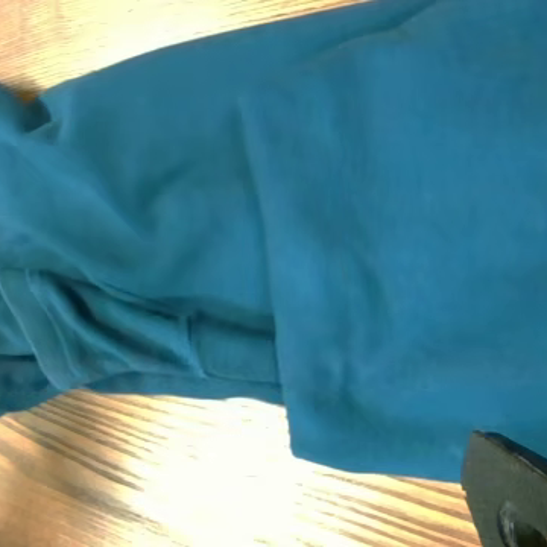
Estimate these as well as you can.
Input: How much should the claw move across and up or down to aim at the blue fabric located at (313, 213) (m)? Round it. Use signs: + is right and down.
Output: 0.03, 0.00
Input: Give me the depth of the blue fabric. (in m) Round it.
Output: 0.22
